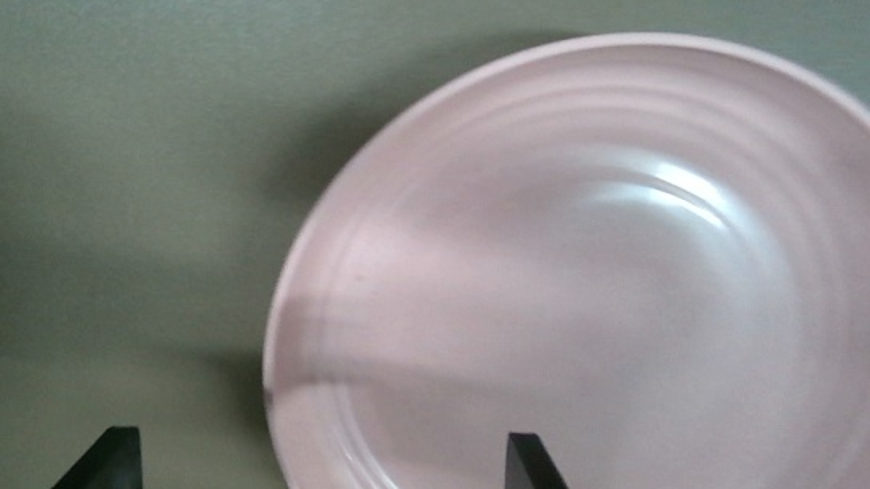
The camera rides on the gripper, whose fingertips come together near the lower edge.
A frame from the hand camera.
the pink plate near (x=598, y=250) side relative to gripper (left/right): Right
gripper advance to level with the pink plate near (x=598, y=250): 0.034 meters
